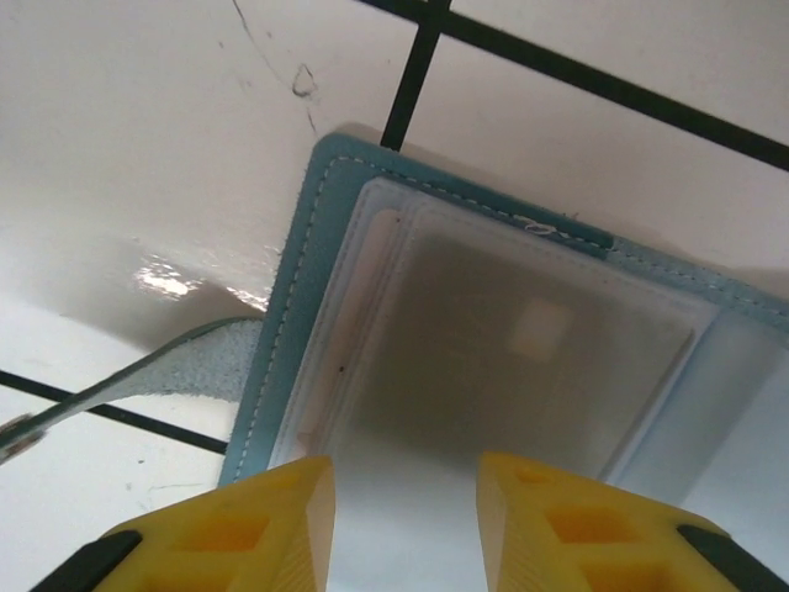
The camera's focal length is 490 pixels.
Which way would a fan aimed from the pale card at (540,328) at the wallet at (290,310) push the air, left or right as seen by the camera?
a: right b: left

b

If a push sent the pale card at (540,328) sliding toward the wallet at (290,310), which direction would it head from the camera's viewpoint, right or left?
a: left b: right

a

